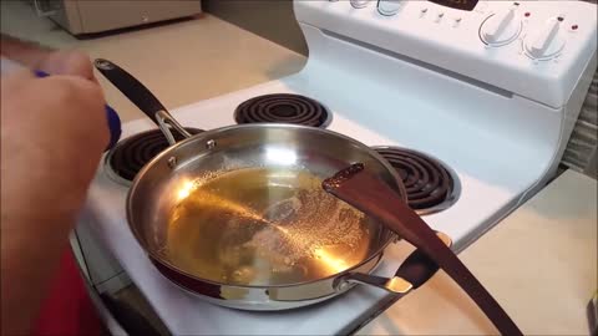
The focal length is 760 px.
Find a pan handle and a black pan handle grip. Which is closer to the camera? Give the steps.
Pan handle: at (403, 274), depth ≈ 71.3 cm
Black pan handle grip: at (131, 88), depth ≈ 98.0 cm
Comparison: 71.3 < 98.0
Answer: pan handle
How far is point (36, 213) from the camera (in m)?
0.449
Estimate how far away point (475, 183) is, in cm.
95.2
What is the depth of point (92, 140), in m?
0.476
